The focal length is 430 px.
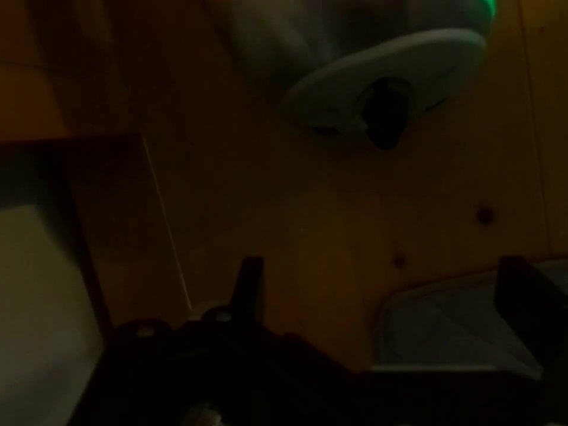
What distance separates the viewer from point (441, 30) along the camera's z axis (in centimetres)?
16.6

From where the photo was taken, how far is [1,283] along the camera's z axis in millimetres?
359

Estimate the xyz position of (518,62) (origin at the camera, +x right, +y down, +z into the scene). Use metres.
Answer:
(0.166, -0.107, 0.302)

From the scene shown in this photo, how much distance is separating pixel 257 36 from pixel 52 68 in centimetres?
18.6

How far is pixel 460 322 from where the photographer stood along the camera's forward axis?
1.133 ft

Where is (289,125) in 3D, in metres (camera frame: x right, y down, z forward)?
(0.004, -0.069, 0.340)

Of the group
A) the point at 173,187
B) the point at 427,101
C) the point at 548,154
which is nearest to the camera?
the point at 427,101

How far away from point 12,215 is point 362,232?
29.2cm

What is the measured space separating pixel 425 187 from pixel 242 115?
0.154 meters

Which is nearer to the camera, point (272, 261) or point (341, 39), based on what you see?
point (341, 39)

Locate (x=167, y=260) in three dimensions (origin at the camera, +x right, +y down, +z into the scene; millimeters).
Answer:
(-101, 41, 381)

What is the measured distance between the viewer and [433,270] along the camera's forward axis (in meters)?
0.342

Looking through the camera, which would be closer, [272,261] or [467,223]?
[467,223]

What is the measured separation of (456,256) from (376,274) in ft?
0.212

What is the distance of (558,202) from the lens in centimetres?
31.5

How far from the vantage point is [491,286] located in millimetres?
335

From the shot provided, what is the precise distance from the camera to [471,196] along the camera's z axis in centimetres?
32.6

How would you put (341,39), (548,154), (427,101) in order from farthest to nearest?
(548,154)
(427,101)
(341,39)

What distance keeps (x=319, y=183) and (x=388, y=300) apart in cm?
11.1

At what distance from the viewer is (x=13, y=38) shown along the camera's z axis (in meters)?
0.266

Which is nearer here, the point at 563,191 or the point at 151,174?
the point at 563,191

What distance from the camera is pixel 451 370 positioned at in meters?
0.095

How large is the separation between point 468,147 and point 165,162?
9.45 inches
